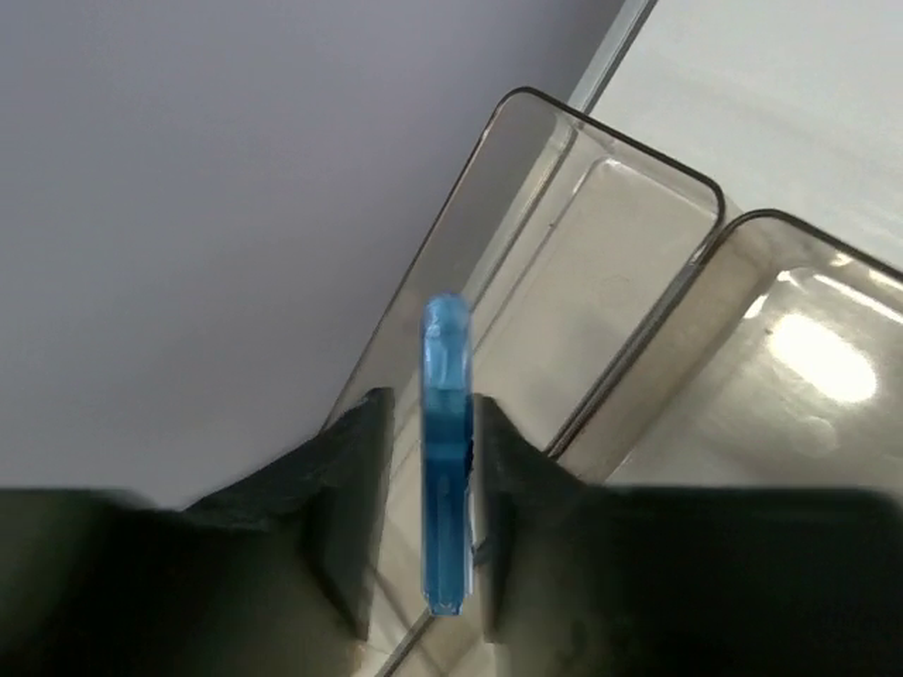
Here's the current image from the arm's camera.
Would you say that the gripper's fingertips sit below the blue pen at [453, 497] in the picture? No.
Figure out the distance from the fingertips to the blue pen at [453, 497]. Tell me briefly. The straight-line distance between the gripper tips and the blue pen at [453, 497] is 3.4 cm.
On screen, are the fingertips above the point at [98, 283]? No.
